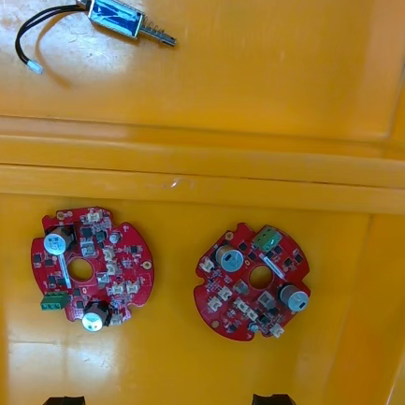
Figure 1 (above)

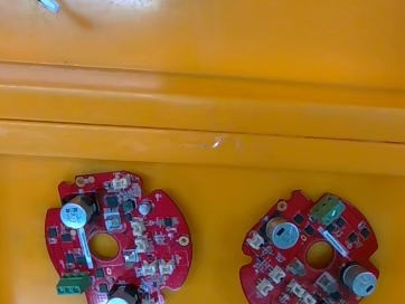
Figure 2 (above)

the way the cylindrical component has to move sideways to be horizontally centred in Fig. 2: left.
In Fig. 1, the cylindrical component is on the right.
